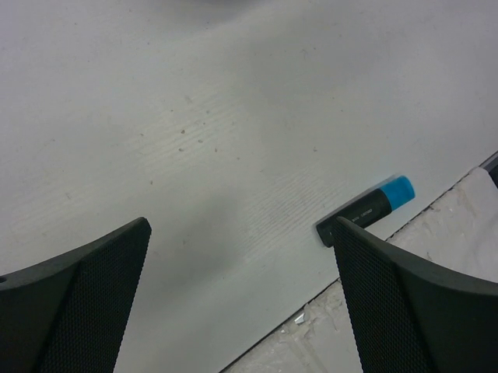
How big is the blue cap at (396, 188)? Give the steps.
Real span ≈ 2.5 cm
Edges: (392, 180), (405, 203)
Span in pixels = √((405 − 392)² + (203 − 180)²) = 26 px
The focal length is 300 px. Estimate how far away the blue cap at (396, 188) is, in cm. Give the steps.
Distance from the camera = focal length × real span ÷ span in pixels = 300 × 2.5 ÷ 26 = 28.8 cm
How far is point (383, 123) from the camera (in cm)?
31.0
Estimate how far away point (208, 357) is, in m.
0.247
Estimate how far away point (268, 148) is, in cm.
27.6
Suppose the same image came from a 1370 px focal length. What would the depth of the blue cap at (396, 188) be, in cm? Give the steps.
Distance from the camera = focal length × real span ÷ span in pixels = 1370 × 2.5 ÷ 26 = 131.7 cm
